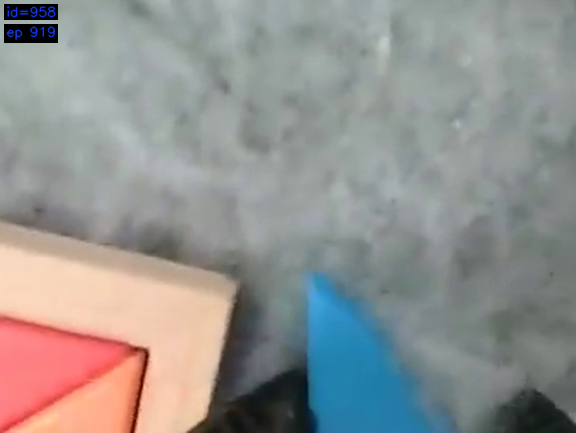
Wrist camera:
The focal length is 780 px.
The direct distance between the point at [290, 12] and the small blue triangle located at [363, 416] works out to 57mm.
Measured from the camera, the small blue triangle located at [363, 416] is 113mm away.
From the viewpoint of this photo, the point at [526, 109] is 106mm away.
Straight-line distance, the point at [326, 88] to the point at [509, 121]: 26mm.
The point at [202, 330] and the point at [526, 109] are 54mm apart.
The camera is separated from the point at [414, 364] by 116mm.
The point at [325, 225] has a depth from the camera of 112mm.
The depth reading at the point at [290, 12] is 105mm.
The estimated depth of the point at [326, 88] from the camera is 107mm.
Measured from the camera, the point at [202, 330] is 109mm away.
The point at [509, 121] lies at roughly 107mm from the camera.
